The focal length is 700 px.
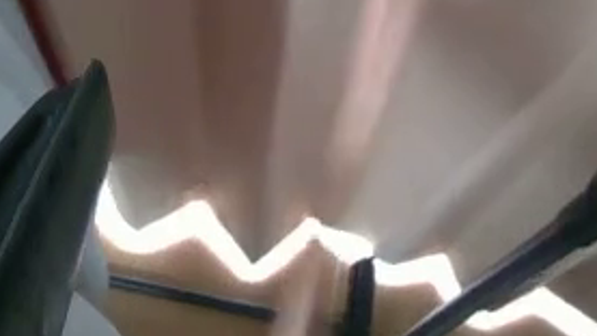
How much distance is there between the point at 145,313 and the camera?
1.042 m

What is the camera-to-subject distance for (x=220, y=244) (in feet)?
3.643

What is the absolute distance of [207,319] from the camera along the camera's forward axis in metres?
1.055

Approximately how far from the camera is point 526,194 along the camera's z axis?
843 mm

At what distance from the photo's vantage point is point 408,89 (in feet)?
2.202

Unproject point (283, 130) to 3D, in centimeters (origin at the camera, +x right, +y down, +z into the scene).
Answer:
(-1.7, -4.4, 79.1)

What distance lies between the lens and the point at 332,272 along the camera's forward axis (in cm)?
111.5

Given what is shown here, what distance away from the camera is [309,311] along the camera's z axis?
1077 millimetres

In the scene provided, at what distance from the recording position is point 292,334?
1061 mm

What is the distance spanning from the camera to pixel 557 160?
74.9 cm

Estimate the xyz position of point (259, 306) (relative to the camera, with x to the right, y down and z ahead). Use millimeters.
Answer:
(-58, 207, 1073)

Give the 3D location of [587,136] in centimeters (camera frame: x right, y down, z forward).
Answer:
(29.2, -3.2, 70.1)
